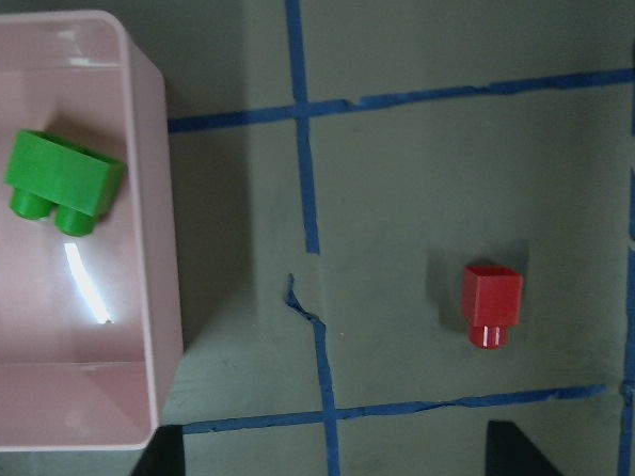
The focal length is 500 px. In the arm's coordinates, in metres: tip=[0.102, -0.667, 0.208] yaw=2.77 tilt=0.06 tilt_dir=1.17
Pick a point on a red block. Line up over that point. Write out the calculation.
Red block: at (491, 290)
Going straight down, the gripper lands at: (312, 286)
Offset right in the picture ≈ 0.120 m
Offset up in the picture ≈ 0.002 m
Picture right, in the arm's axes = (cos(yaw), sin(yaw)) = (cos(2.77), sin(2.77)) = (-0.932, 0.363)
Picture up, in the arm's axes = (-sin(yaw), cos(yaw)) = (-0.363, -0.932)
Move = offset right * picture right + offset up * picture up = 0.120 * (-0.932, 0.363) + 0.002 * (-0.363, -0.932) = (-0.113, 0.042) m
Target = tip + move = (0.102, -0.667) + (-0.113, 0.042) = (-0.011, -0.625) m
Length of the move = sqrt((-0.113)^2 + 0.042^2) = 0.121 m
Lined up to begin with (within 0.02 m)? 0.121 >= 0.02, so no
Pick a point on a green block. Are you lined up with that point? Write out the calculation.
Green block: at (52, 171)
Going straight down, the gripper lands at: (312, 286)
Offset right in the picture ≈ -0.163 m
Offset up in the picture ≈ 0.088 m
Picture right, in the arm's axes = (cos(yaw), sin(yaw)) = (cos(2.77), sin(2.77)) = (-0.932, 0.363)
Picture up, in the arm's axes = (-sin(yaw), cos(yaw)) = (-0.363, -0.932)
Move = offset right * picture right + offset up * picture up = -0.163 * (-0.932, 0.363) + 0.088 * (-0.363, -0.932) = (0.120, -0.141) m
Target = tip + move = (0.102, -0.667) + (0.120, -0.141) = (0.222, -0.808) m
Length of the move = sqrt(0.120^2 + (-0.141)^2) = 0.185 m
Lined up (within 0.02 m)? 0.185 >= 0.02, so no
